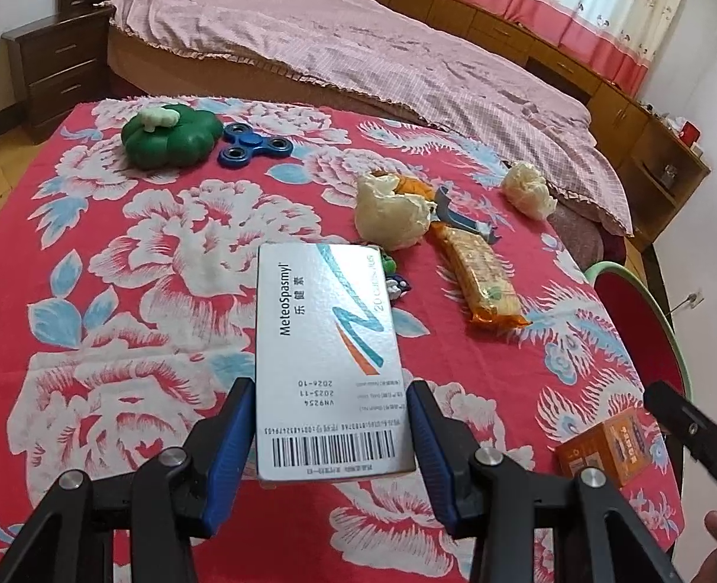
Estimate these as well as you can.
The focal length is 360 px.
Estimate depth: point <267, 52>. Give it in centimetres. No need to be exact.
79 centimetres
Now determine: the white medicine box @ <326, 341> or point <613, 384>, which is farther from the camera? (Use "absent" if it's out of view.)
point <613, 384>
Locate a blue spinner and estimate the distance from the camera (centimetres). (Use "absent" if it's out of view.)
<255, 145>, 30 centimetres
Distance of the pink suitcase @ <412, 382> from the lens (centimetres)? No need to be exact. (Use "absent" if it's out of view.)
absent
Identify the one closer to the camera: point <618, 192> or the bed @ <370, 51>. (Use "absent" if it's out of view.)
point <618, 192>
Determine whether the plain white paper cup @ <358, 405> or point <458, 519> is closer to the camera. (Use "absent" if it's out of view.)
absent
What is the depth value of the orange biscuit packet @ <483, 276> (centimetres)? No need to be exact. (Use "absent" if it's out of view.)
25 centimetres
